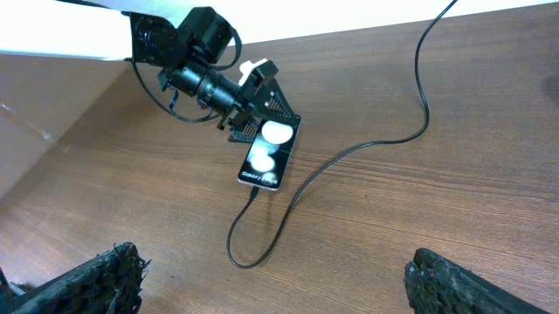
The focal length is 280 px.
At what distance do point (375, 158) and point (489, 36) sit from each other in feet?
1.100

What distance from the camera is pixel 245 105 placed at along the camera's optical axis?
1.370 ft

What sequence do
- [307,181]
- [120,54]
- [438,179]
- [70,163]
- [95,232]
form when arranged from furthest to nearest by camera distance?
[70,163] → [95,232] → [307,181] → [438,179] → [120,54]

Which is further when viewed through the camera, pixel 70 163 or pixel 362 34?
pixel 70 163

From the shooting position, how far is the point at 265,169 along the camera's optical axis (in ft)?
1.563

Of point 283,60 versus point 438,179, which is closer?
point 438,179

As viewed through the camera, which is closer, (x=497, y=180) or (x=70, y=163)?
(x=497, y=180)

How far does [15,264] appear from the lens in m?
0.574

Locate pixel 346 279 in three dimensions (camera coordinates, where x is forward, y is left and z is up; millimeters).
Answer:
(342, -84, -150)

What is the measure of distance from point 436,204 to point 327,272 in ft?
0.536

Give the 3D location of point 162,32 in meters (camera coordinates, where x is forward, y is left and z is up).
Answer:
(0.357, 0.145, 0.157)

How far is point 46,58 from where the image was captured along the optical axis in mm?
840

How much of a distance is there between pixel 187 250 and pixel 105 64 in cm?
85.1

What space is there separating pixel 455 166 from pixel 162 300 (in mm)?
454

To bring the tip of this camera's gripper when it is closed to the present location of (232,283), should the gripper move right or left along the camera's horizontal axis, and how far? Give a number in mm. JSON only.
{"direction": "left", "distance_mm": 61}

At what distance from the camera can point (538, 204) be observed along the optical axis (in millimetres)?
321

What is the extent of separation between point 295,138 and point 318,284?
0.259 metres

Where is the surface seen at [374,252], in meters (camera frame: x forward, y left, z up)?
(0.350, -0.120, -0.120)

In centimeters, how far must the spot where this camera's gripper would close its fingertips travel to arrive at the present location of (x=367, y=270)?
28.8

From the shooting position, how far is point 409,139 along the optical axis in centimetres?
43.3

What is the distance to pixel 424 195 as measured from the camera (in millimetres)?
373

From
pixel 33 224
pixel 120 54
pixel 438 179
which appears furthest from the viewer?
pixel 33 224

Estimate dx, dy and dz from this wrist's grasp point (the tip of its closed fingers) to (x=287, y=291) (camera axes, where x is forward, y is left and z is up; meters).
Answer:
(0.262, -0.014, -0.137)

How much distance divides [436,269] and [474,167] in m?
0.366

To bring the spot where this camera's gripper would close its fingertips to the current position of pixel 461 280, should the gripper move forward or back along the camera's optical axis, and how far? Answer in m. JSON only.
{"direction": "back", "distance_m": 0.025}

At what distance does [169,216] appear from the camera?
0.508m

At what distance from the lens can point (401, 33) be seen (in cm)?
60.7
